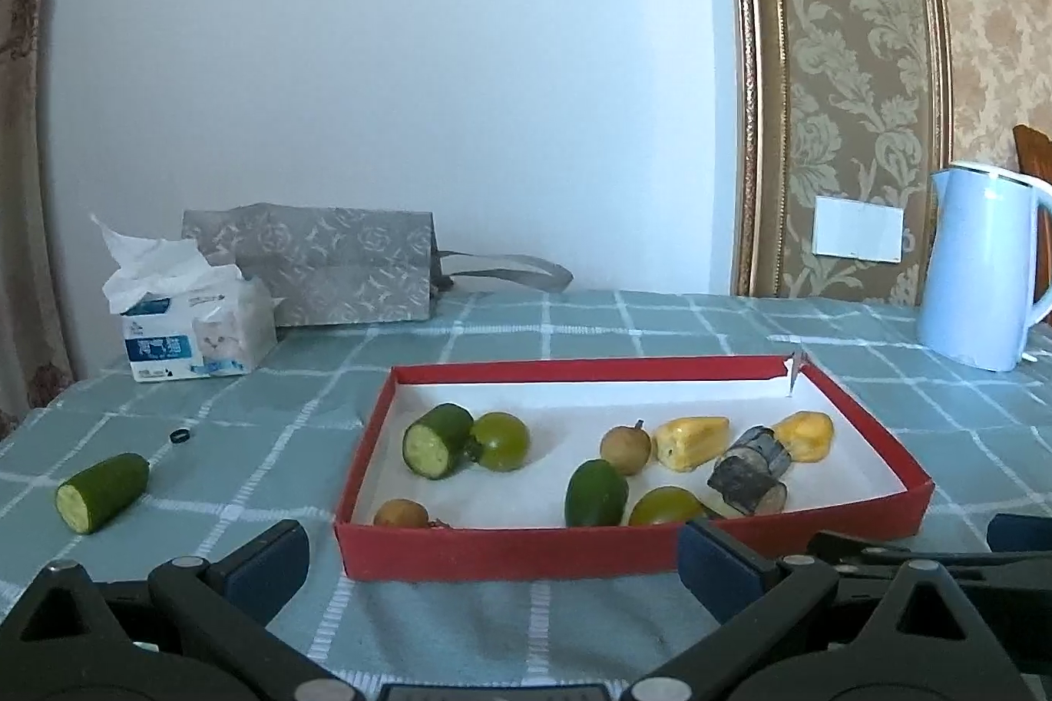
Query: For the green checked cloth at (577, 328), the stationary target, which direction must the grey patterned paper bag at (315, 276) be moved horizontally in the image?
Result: right
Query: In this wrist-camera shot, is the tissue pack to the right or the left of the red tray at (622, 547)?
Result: left
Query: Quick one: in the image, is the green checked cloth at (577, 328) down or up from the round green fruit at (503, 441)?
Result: up
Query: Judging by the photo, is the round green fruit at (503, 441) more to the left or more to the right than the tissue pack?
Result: right
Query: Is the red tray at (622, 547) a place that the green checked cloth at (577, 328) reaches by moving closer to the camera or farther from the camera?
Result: closer
